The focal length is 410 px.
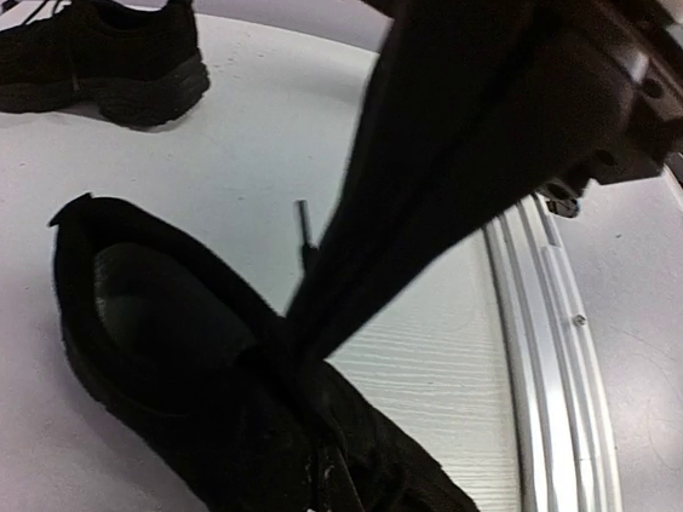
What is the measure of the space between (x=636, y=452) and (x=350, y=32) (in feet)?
2.070

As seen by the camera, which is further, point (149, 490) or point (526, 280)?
point (526, 280)

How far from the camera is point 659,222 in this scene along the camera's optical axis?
0.507 m

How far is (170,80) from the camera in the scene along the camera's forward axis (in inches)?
12.17

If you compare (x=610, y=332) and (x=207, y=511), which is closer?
(x=207, y=511)

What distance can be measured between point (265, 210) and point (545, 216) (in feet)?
0.957

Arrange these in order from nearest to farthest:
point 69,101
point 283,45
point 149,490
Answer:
point 149,490, point 69,101, point 283,45

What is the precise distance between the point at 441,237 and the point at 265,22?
2.021 feet

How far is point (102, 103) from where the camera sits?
31.6 cm

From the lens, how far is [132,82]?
0.299 meters

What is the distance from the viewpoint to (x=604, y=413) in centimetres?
27.2

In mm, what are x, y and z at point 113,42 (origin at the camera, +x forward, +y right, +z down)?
(275, -188, -178)

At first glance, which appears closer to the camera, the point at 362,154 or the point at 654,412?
the point at 362,154

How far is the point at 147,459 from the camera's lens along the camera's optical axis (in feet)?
0.614

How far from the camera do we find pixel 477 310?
315 mm

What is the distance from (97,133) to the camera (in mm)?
317

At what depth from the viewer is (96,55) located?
0.278m

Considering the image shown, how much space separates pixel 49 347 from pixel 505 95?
263 millimetres

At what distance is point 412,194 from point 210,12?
0.637m

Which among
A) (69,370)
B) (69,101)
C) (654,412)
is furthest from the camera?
(69,101)

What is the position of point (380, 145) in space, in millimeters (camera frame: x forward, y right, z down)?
(64, 6, -17)

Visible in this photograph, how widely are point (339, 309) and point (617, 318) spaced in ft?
1.267

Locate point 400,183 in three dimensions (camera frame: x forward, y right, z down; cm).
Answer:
(6.6, 1.0, -1.2)
